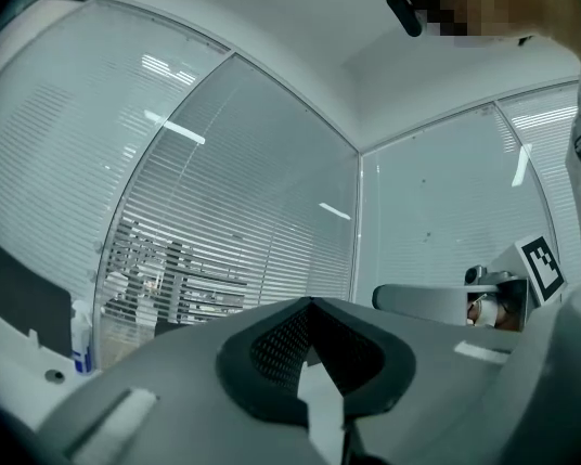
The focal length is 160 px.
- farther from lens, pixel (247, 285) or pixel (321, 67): pixel (321, 67)
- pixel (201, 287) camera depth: 22.5 inches
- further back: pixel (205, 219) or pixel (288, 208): pixel (288, 208)
